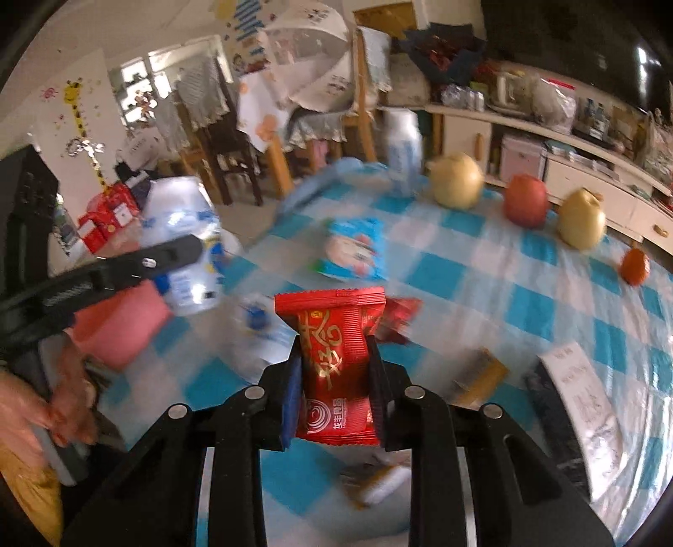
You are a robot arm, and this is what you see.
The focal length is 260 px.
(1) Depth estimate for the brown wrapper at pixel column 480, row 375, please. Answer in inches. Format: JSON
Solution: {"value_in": 6.4}
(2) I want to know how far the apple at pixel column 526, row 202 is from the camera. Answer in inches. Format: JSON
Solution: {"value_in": 10.2}
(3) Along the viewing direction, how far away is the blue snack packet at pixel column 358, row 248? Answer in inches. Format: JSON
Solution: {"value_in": 10.6}
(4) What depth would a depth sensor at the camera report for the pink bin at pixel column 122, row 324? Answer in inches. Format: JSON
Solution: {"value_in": 8.8}
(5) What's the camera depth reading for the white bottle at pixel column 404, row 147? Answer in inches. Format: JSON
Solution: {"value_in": 12.4}
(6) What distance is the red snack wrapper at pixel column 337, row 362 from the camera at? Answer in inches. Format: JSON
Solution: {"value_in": 4.1}
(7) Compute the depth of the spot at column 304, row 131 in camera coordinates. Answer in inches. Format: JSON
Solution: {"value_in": 51.3}
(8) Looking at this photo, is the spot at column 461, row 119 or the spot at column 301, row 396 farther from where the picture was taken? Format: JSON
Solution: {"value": "spot at column 461, row 119"}
